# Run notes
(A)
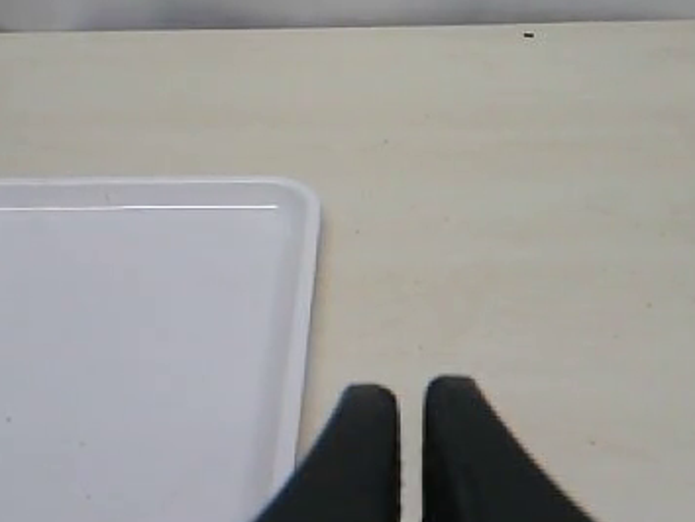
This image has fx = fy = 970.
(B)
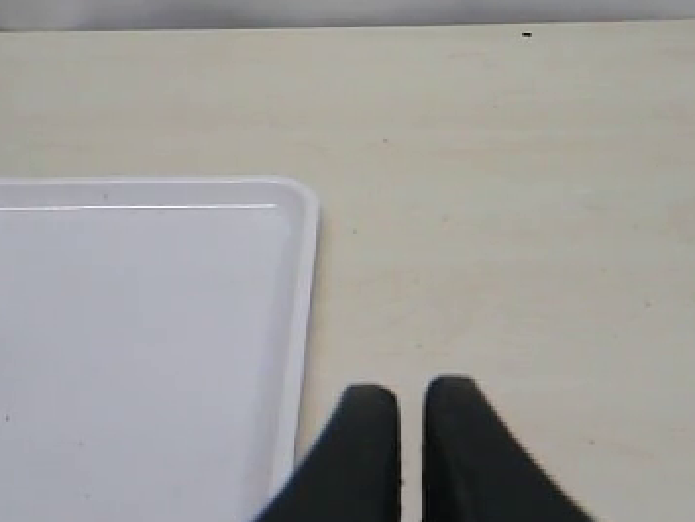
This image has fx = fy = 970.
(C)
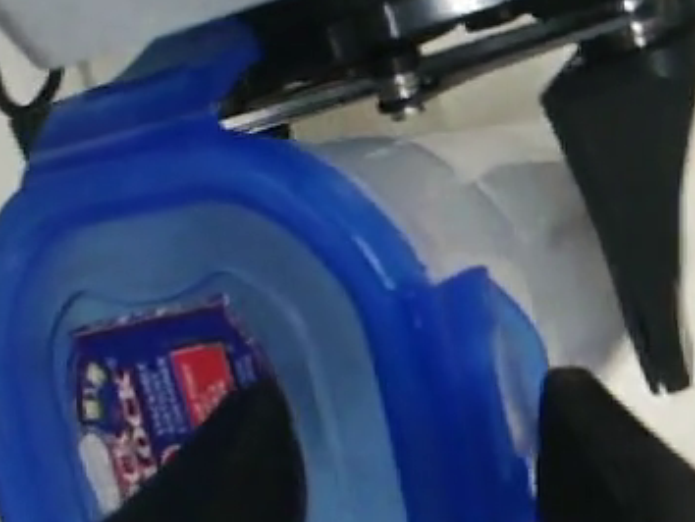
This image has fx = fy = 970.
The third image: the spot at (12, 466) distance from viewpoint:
140 mm.
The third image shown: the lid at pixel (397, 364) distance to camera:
110 mm.
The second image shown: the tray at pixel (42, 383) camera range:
442 mm.
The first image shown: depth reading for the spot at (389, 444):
98 mm.
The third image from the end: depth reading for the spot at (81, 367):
412 mm.
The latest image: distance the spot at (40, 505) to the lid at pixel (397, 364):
62 mm.
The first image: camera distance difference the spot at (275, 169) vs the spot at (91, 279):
77 mm.
